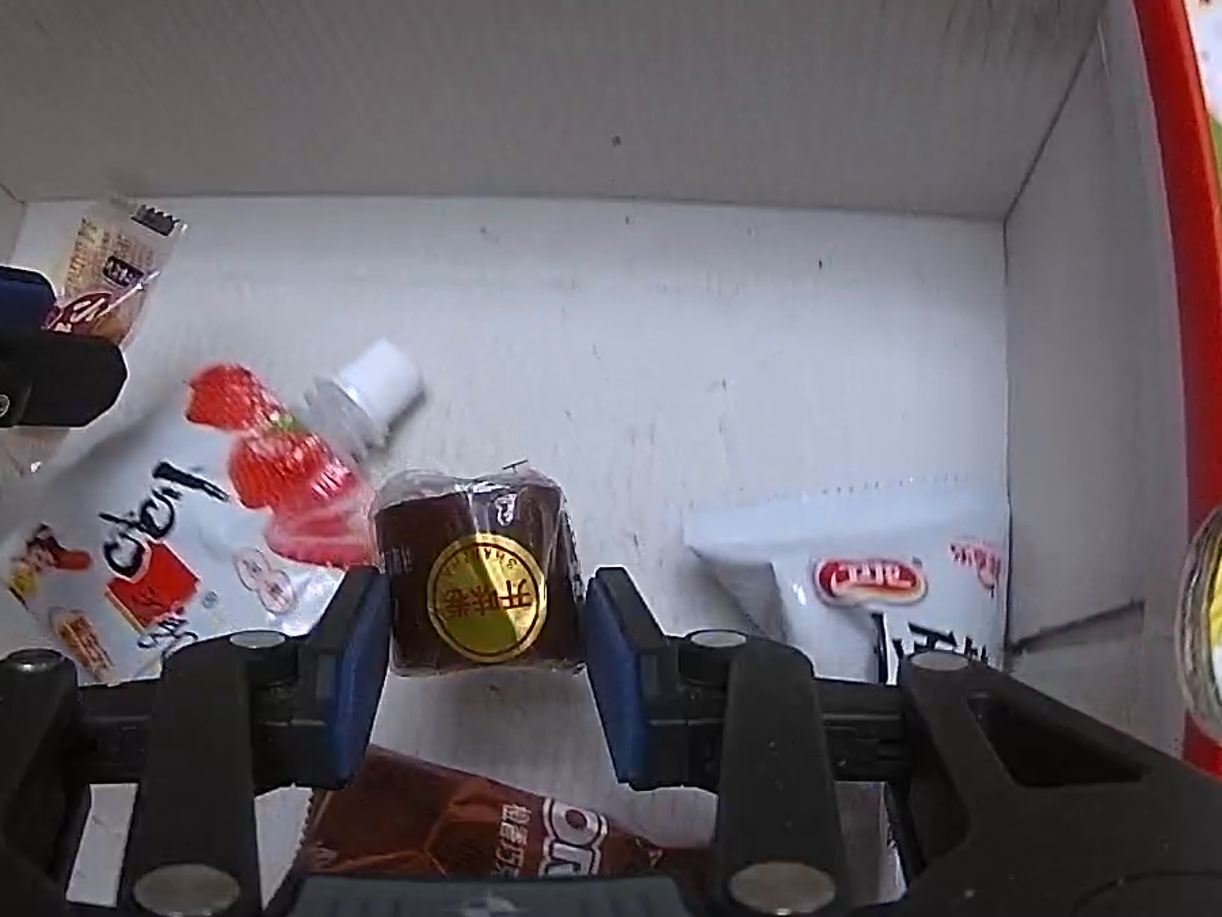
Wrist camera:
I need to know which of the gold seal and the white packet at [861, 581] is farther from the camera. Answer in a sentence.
Of the pair the gold seal and the white packet at [861, 581], the one farther out is the white packet.
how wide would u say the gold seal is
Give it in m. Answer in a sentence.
The gold seal is roughly 0.017 m across.
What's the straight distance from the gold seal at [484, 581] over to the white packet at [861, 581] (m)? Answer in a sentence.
The distance of the gold seal at [484, 581] from the white packet at [861, 581] is about 0.068 m.
